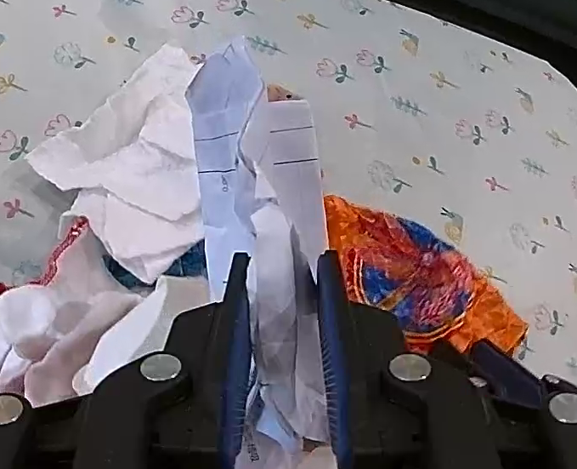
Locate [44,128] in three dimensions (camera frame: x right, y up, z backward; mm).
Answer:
(-131, 52, -254)

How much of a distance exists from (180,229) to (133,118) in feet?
0.284

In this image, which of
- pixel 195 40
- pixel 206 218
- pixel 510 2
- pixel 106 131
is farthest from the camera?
pixel 510 2

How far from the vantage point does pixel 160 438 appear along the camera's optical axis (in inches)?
2.87

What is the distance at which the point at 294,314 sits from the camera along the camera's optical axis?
0.133 meters

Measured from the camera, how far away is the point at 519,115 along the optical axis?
0.343 meters

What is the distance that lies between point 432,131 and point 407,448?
0.271 m

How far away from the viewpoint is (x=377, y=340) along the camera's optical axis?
9.5cm

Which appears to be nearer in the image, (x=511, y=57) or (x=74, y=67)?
(x=74, y=67)

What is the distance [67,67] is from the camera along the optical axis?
0.271 m

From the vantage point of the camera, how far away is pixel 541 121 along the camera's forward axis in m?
0.346

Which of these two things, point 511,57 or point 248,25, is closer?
point 248,25

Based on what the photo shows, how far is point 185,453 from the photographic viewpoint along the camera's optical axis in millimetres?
72

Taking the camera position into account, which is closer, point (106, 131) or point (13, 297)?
point (13, 297)

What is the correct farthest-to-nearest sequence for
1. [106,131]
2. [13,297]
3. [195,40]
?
[195,40] > [106,131] > [13,297]

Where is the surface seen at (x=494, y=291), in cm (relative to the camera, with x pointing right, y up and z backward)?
(10.6, -3.3, -25.8)

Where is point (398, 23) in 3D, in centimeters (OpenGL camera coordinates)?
(8.0, 14.9, -34.7)

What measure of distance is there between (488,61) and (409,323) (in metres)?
0.224

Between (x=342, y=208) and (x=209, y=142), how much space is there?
12.0 cm

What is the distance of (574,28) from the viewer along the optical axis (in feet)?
2.497

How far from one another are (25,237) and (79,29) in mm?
136

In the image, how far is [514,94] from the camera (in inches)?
13.78

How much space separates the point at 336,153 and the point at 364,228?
62 mm
